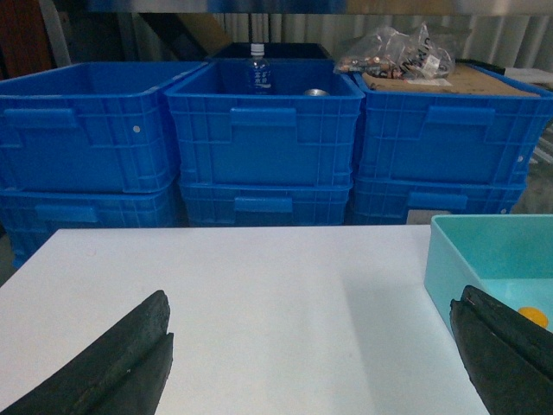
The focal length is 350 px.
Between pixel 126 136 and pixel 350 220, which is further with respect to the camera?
pixel 350 220

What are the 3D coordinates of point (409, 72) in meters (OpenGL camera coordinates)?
(0.268, 0.309, -0.741)

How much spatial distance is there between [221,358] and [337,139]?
0.375 meters

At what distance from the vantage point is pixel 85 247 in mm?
542

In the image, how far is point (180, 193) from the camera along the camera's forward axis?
2.147 ft

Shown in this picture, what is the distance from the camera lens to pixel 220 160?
0.592 metres

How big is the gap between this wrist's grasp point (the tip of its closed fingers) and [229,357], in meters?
0.308

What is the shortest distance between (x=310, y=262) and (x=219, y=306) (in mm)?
148

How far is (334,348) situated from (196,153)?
384 mm

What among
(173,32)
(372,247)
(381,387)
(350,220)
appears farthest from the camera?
(173,32)

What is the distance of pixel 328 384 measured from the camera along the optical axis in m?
0.345

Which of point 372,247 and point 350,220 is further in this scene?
point 350,220

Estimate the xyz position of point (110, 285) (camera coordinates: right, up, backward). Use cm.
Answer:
(-23.6, -9.4, -47.2)

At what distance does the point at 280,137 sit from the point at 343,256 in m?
0.215

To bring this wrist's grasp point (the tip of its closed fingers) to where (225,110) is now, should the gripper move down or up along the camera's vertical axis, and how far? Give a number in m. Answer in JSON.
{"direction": "up", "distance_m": 0.189}

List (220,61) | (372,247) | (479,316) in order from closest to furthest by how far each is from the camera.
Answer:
(479,316), (372,247), (220,61)

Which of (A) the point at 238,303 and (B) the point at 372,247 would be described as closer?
(A) the point at 238,303

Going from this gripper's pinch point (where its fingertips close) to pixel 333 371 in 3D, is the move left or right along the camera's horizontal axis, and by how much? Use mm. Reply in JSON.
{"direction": "right", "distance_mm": 41}

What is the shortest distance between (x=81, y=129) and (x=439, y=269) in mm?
537

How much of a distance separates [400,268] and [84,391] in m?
0.483

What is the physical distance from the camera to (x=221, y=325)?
0.411 metres

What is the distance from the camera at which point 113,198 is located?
571 millimetres

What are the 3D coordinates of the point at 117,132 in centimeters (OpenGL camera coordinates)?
(-25.2, 12.7, -52.5)

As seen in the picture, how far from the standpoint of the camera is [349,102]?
53.8 cm

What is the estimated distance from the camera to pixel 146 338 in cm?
8.5

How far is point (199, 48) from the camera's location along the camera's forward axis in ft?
4.176

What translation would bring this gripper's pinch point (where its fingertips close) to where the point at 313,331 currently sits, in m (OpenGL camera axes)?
(0.025, -0.111, -0.302)
